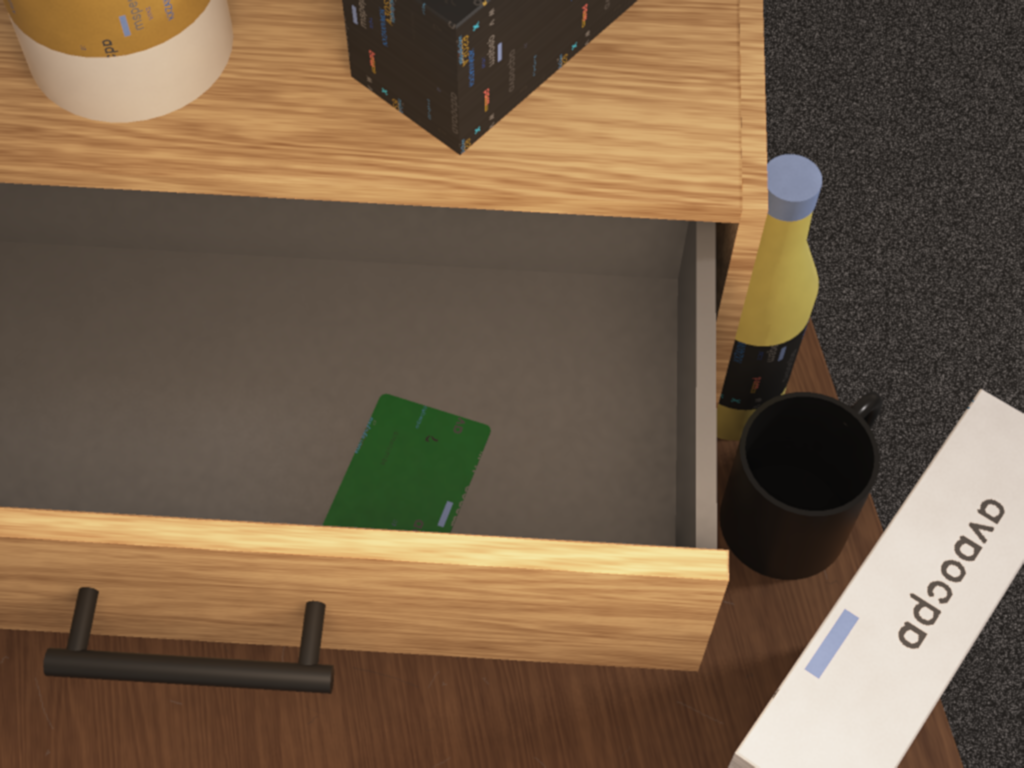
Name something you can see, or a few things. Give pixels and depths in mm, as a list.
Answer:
- card [409, 469]: 695 mm

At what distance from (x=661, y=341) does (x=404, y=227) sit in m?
0.131

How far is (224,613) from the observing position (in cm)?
62.6

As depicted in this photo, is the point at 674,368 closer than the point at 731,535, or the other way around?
the point at 674,368

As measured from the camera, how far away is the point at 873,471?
0.866m

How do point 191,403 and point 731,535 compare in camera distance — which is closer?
point 191,403

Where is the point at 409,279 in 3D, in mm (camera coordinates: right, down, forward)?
(-49, -50, 746)

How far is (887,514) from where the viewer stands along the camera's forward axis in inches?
66.17

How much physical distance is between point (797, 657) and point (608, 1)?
1.387 ft

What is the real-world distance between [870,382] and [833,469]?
0.851m

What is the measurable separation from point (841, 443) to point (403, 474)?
0.327m

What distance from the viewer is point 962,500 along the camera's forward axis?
629 millimetres

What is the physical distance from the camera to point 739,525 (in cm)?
90.8

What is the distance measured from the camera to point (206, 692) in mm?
893

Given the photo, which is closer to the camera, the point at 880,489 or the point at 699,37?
the point at 699,37

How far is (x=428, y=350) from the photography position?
2.384 feet

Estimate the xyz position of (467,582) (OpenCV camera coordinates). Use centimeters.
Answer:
(-1.7, 7.4, 58.3)

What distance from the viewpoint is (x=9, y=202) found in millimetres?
726
